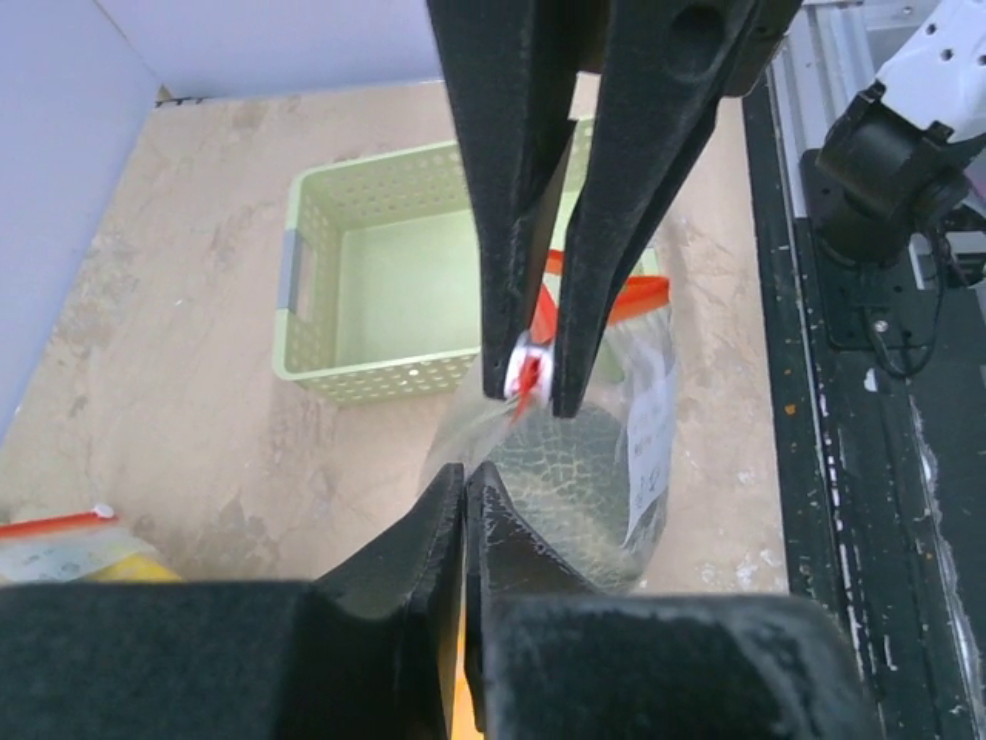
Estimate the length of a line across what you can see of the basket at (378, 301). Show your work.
Actual span ~ 21.5 cm
Opposite edges: (371, 158), (379, 400)
Span in pixels = sqrt((379 - 371)**2 + (400 - 158)**2) = 242 px
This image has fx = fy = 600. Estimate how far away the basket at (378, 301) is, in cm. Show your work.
Distance from the camera = focal length * actual span / span in pixels = 600 * 21.5 / 242 = 53.3 cm
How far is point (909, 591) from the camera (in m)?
0.392
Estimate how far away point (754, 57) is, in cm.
12.0
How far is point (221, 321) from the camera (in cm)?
58.9
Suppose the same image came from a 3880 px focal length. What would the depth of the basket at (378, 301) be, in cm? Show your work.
Distance from the camera = focal length * actual span / span in pixels = 3880 * 21.5 / 242 = 344.7 cm
